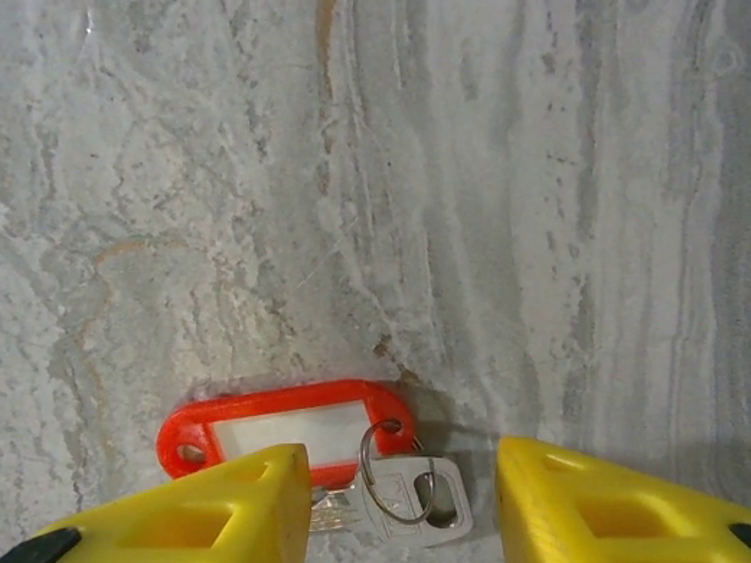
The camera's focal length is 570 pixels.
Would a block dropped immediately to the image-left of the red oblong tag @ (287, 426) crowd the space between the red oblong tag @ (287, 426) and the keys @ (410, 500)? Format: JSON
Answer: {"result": "no"}
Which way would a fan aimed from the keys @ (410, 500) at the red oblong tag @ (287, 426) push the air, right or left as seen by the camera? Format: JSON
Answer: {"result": "left"}
